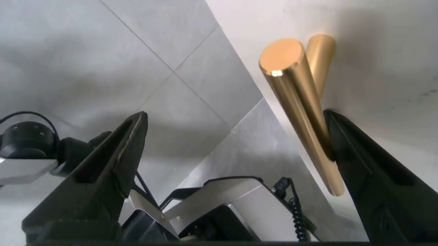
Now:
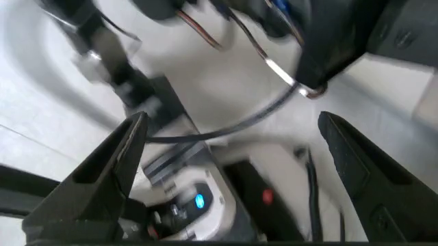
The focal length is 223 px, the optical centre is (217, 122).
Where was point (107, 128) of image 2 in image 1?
hidden
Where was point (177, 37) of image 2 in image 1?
[131, 84]
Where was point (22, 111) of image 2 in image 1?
out of view
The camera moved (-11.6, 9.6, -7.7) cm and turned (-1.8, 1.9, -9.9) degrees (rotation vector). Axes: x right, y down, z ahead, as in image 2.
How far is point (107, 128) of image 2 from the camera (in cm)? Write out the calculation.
In image 1: hidden, so can't triangulate
Estimated depth ≈ 81.1 cm
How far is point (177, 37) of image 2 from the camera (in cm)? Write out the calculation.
In image 1: (131, 84)
Lens distortion: small
Without the rotation = (131, 84) rotated by (1.8, -1.9, 9.9) degrees = (130, 61)
Parallax in x = 130 − 177 = -47 px
Pixels from centre = 130 − 217 = -87 px
Depth = (focal length × move right − pixels from centre × move ahead) ÷ parallax = (223 × (-11.6) − (-87) × (-7.7)) ÷ (-47) = (-2586.8 − 669.9) ÷ (-47) = -3256.7 ÷ (-47) = 69.3 cm
